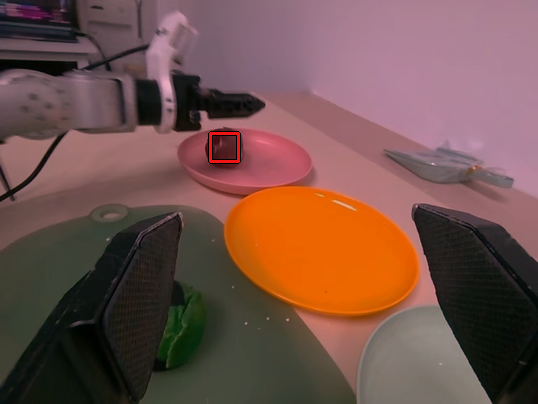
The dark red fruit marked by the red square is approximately 5 cm in width.
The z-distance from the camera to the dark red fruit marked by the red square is 45 cm.
